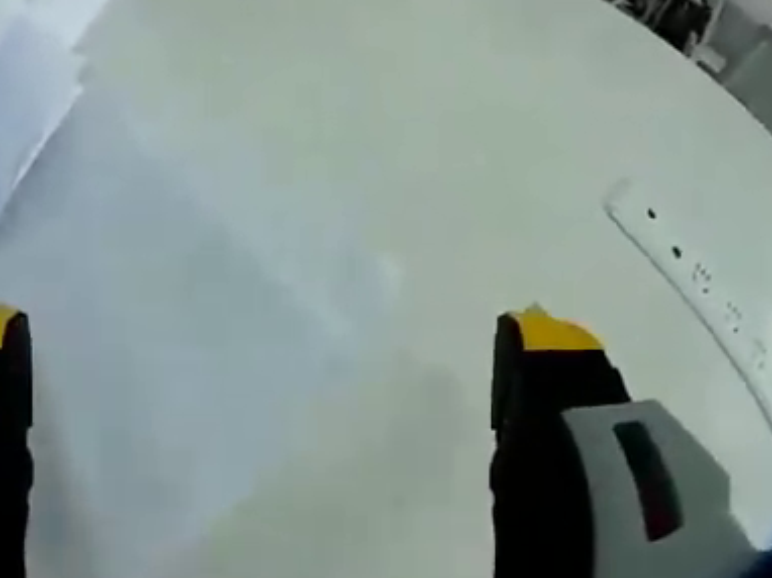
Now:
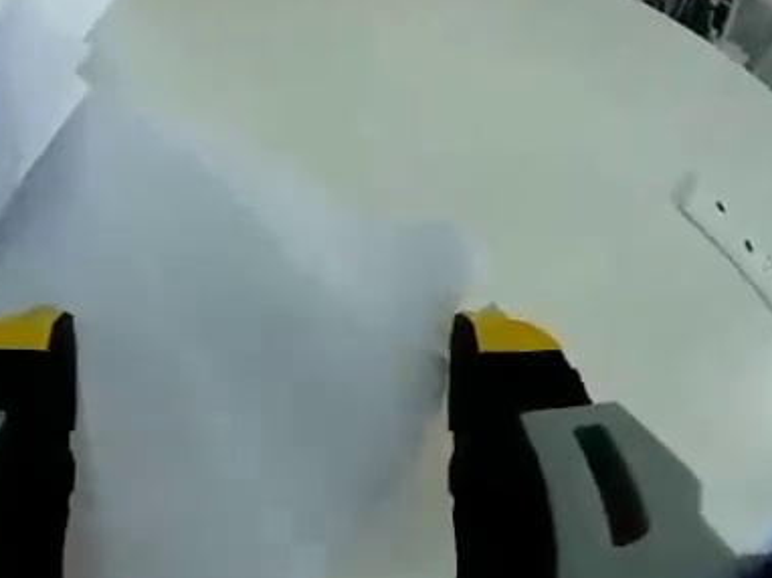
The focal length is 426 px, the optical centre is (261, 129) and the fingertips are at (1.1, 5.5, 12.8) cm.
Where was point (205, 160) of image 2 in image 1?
[180, 158]
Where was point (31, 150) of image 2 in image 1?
[27, 154]
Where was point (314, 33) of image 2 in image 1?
[285, 36]
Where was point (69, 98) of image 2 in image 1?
[63, 102]
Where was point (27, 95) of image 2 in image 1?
[25, 102]
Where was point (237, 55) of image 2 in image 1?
[214, 57]
